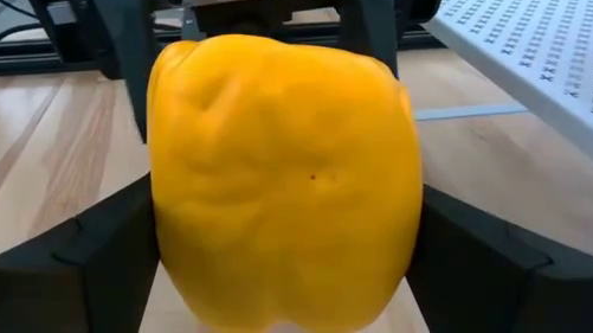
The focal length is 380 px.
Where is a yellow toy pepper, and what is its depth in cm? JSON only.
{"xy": [283, 141], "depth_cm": 7.8}
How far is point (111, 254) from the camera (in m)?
0.069
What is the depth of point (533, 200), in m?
0.310
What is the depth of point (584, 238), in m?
0.279
